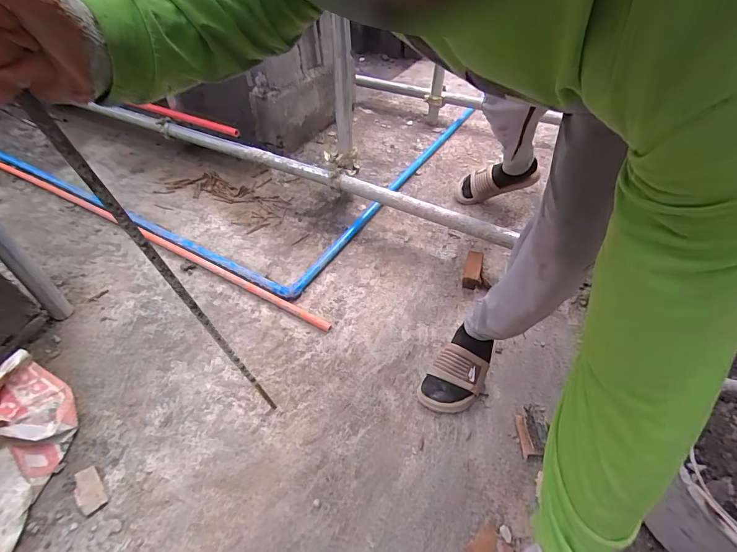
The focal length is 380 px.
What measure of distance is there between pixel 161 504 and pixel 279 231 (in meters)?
0.756

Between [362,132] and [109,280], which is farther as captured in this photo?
[362,132]

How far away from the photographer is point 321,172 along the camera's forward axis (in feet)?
3.910

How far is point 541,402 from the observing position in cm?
81.6

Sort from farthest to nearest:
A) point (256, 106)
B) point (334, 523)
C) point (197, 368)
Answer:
point (256, 106) → point (197, 368) → point (334, 523)

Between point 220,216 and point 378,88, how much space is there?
1.086 metres

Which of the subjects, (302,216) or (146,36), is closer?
(146,36)

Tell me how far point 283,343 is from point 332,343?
11.7 centimetres

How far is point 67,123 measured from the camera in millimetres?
1605

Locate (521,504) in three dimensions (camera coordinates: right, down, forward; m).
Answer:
(0.274, 0.411, 0.687)

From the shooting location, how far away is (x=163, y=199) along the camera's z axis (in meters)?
1.248

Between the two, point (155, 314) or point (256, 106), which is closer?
point (155, 314)

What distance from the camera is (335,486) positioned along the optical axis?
2.309 feet

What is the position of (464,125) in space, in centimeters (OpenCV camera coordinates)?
(42.2, -66.1, 167.7)

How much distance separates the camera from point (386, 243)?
116.6 centimetres

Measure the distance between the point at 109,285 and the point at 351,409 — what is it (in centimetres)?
74.6

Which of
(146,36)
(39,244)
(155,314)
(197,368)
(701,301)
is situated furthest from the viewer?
(39,244)

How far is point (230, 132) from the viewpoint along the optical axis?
4.331 feet

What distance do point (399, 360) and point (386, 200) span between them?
19.53 inches

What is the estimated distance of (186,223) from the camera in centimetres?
120.7

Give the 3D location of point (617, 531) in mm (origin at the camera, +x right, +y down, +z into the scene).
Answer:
(213, 220, 328)

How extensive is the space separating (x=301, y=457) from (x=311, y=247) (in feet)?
1.972

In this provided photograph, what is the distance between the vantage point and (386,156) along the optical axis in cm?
151.8
